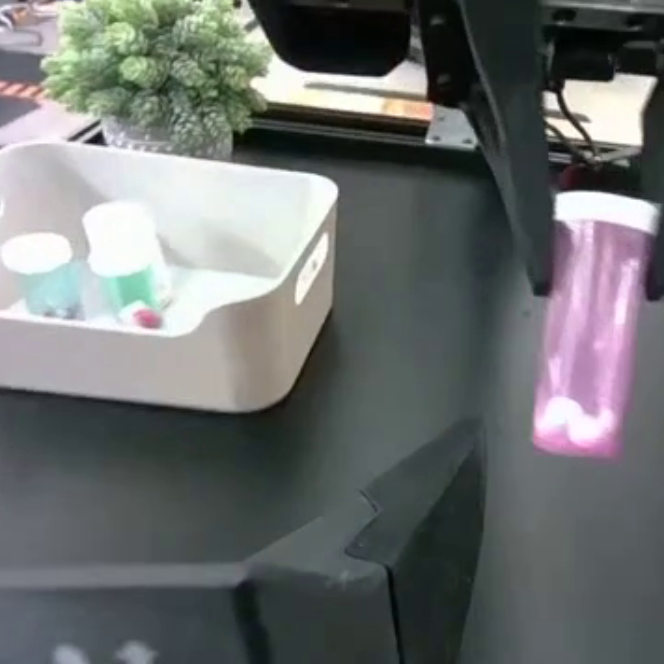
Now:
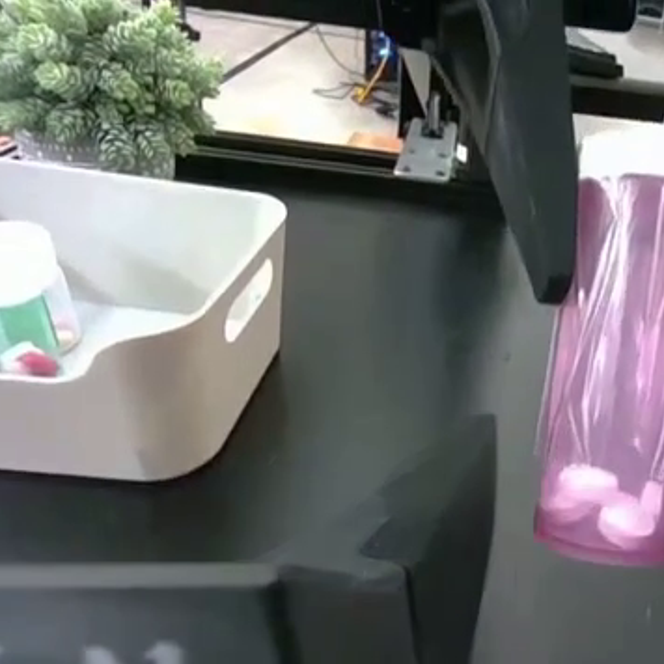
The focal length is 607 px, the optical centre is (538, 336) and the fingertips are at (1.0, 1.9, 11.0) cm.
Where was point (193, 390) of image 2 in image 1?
[272, 344]
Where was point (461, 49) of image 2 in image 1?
[483, 112]
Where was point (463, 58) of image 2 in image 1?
[483, 118]
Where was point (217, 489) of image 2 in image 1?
[292, 420]
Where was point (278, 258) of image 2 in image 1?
[332, 229]
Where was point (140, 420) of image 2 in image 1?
[234, 367]
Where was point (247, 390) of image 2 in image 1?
[310, 341]
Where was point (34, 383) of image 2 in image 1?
[150, 336]
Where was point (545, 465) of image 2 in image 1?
[537, 400]
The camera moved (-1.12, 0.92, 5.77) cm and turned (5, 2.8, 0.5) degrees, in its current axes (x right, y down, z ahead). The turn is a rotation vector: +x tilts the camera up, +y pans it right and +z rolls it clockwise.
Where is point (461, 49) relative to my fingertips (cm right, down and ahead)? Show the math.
Match in image 1: (483, 112)
Lens distortion: small
Without the rotation = (483, 112) rotated by (-5, -2.8, -0.5) degrees = (453, 170)
Shift in y = 170 - 49 = 121 px
Pixels from centre = 170 - 336 = -166 px
Depth = (focal length × move down - pixels from centre × move ahead) / shift = (607 × 0.92 - (-166) × 5.77) / 121 = (558.44 - (-957.82)) / 121 = 1516.26 / 121 = 12.5 cm
Right of the camera = (x - centre x) × depth / focal length = (461 - 538) × 12.5 / 607 = -1.6 cm
Down from the camera = (y - centre y) × depth / focal length = (49 - 336) × 12.5 / 607 = -5.9 cm
Offset = (right, down, depth) - fingertips = (-1.6, -5.9, 12.5) - (1.0, 1.9, 11.0) = (-2.6, -7.8, 1.5) cm
Would the fingertips close on that exact spot? no
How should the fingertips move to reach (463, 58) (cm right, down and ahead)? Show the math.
Match in image 1: (483, 118)
Lens distortion: small
Without the rotation = (483, 118) rotated by (-5, -2.8, -0.5) degrees = (453, 176)
Shift in y = 176 - 58 = 118 px
Pixels from centre = 176 - 336 = -160 px
Depth = (focal length × move down - pixels from centre × move ahead) / shift = (607 × 0.92 - (-160) × 5.77) / 118 = (558.44 - (-923.2)) / 118 = 1481.64 / 118 = 12.6 cm
Right of the camera = (x - centre x) × depth / focal length = (463 - 538) × 12.6 / 607 = -1.6 cm
Down from the camera = (y - centre y) × depth / focal length = (58 - 336) × 12.6 / 607 = -5.8 cm
Offset = (right, down, depth) - fingertips = (-1.6, -5.8, 12.6) - (1.0, 1.9, 11.0) = (-2.6, -7.7, 1.6) cm
Would the fingertips close on that exact spot? no
